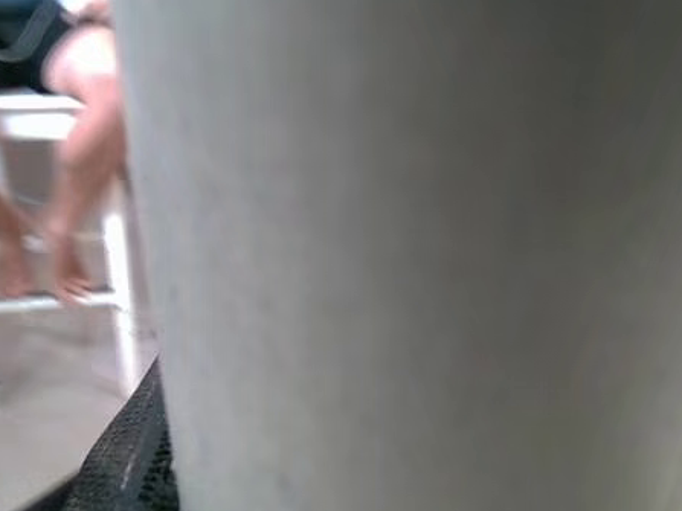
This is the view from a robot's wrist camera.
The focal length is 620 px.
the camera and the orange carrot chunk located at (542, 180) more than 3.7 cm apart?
I can't see the orange carrot chunk here.
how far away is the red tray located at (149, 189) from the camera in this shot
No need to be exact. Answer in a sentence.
I can't spot any red tray.
